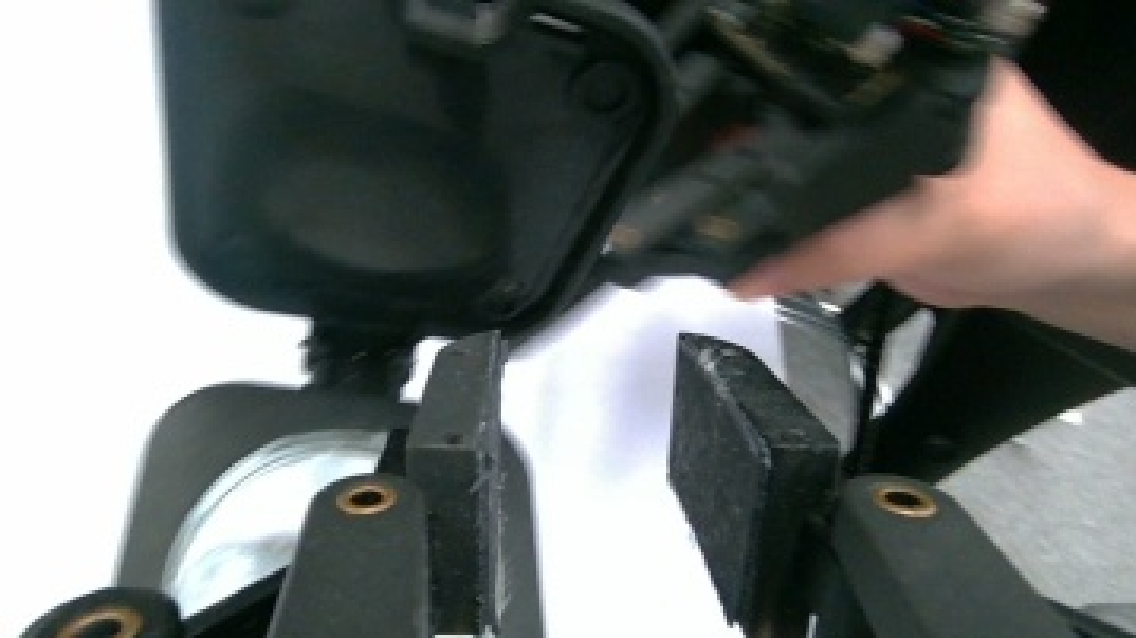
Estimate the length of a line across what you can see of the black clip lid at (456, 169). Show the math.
True size ≈ 7.3 cm
Endpoints: (169, 169), (642, 169)
Size in the image = 642 - 169 = 473 px
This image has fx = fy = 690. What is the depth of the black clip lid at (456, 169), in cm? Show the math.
Distance from the camera = focal length * true size / size in the image = 690 * 7.3 / 473 = 10.6 cm
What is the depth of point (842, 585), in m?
0.071
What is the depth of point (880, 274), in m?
0.181
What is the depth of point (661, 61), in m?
0.096
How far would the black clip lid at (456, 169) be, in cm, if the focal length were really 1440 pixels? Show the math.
Distance from the camera = focal length * true size / size in the image = 1440 * 7.3 / 473 = 22.2 cm
